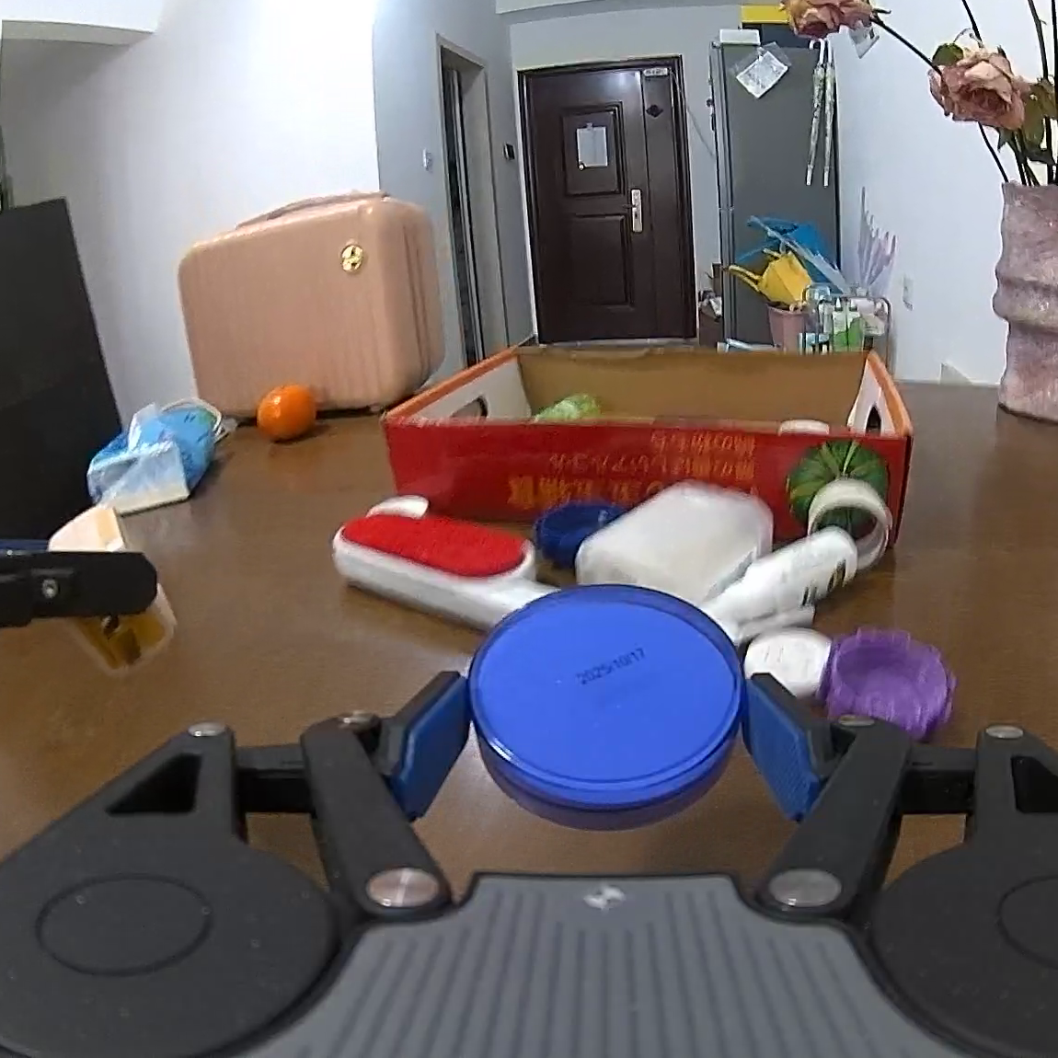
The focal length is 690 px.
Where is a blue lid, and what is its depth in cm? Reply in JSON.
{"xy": [606, 695], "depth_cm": 13.2}
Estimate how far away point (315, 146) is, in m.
2.492
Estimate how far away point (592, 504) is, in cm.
40.1
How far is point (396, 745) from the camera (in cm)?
9.6
